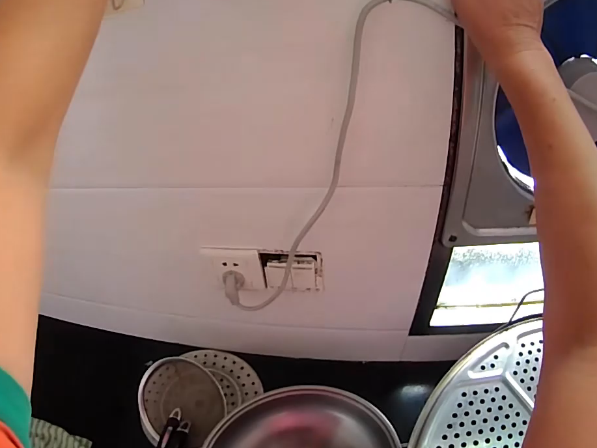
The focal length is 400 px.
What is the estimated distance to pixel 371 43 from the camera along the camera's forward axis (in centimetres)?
32.2

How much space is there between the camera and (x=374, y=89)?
0.352 metres

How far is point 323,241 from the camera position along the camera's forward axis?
0.523 meters

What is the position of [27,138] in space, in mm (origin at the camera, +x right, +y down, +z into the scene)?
(-116, -36, 142)

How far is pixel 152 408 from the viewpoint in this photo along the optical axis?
2.187 feet

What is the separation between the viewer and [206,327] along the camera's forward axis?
0.656 meters

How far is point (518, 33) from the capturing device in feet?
0.829

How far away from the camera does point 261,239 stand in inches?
20.78

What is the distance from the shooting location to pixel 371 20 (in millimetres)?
307

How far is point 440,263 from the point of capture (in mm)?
528
